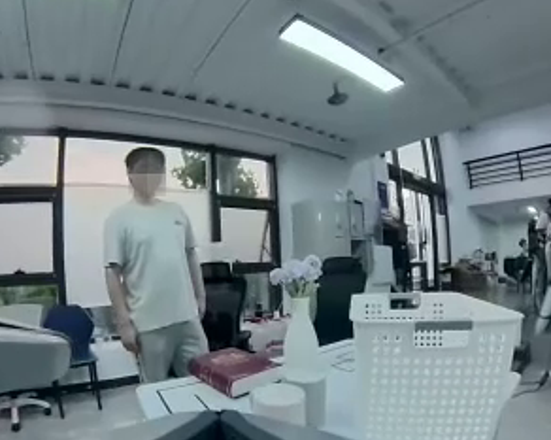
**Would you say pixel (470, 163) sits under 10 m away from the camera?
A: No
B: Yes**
B

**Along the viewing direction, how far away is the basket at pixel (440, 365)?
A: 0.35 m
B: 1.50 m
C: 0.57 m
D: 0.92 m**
A

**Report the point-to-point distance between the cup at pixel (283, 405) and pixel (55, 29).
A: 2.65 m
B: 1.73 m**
A

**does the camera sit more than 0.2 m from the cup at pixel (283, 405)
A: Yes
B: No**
A

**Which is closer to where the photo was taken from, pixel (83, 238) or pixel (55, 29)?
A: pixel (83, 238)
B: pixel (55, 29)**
B

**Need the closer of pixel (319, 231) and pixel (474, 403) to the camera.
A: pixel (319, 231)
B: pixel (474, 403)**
B

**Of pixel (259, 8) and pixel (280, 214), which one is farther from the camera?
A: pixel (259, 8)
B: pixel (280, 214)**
B

